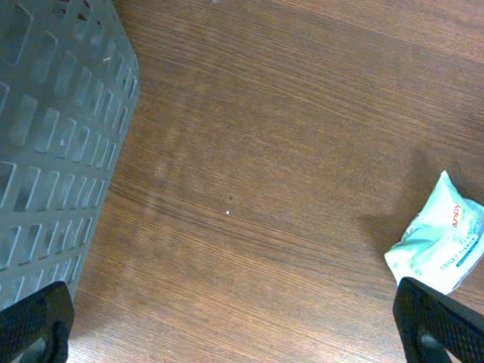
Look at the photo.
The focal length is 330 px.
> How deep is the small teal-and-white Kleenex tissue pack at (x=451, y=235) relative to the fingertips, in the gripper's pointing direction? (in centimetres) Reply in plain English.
Depth-wise, along the approach, the small teal-and-white Kleenex tissue pack at (x=451, y=235) lies in front of the fingers by 18.2 cm.
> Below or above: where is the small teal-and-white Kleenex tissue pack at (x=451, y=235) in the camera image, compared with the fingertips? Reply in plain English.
In the camera image, the small teal-and-white Kleenex tissue pack at (x=451, y=235) is above the fingertips.
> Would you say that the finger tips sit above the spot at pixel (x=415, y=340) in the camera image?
Yes.
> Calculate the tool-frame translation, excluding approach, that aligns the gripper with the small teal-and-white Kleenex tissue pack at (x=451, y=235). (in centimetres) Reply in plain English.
To line the gripper up with the small teal-and-white Kleenex tissue pack at (x=451, y=235) in its own frame, it should move 20.2 cm to the right and 10.7 cm down.
